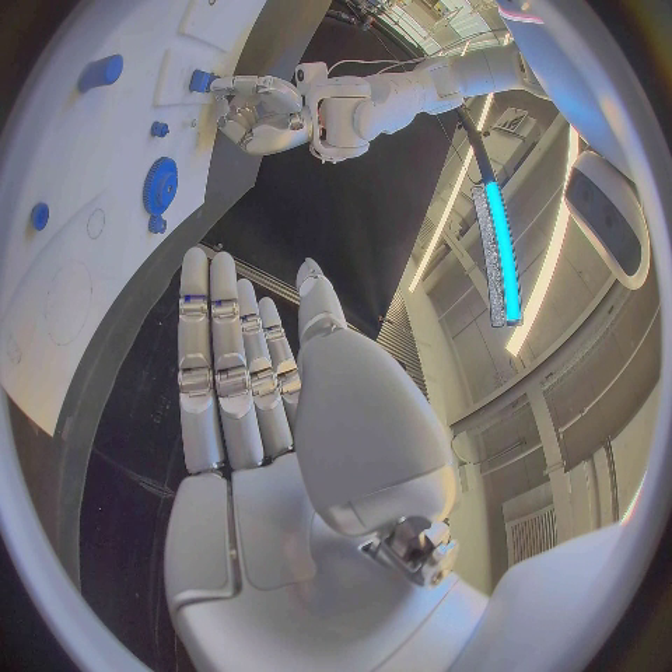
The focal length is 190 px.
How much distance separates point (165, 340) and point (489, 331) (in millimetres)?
3411

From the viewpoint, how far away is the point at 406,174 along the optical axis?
1.074 meters

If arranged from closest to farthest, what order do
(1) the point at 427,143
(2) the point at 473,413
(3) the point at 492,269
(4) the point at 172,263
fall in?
(4) the point at 172,263 → (3) the point at 492,269 → (1) the point at 427,143 → (2) the point at 473,413

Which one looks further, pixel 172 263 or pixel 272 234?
pixel 272 234

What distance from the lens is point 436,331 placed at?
251.5cm

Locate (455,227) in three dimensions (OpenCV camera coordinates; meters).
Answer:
(2.204, -1.522, 2.678)

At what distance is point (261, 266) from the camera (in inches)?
43.22

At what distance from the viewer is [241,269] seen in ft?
3.168

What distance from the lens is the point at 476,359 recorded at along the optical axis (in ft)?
7.514

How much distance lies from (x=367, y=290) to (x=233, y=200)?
1.082 m

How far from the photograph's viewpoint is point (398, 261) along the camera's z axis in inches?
54.01

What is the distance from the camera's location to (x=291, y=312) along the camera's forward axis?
1040mm

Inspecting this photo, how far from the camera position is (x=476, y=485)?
1572 millimetres

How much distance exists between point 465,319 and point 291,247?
2.752 m

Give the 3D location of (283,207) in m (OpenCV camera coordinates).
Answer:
(-0.280, -0.623, 1.032)

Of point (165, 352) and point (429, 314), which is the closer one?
point (165, 352)

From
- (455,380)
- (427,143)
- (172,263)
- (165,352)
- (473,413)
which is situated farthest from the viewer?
(455,380)

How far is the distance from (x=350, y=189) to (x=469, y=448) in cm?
248.1

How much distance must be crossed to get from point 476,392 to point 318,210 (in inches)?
108.50

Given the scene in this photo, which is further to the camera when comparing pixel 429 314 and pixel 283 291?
pixel 429 314

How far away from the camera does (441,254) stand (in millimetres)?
2780

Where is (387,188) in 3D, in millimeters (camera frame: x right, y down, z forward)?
(388, -801, 1101)

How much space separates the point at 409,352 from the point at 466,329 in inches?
62.86
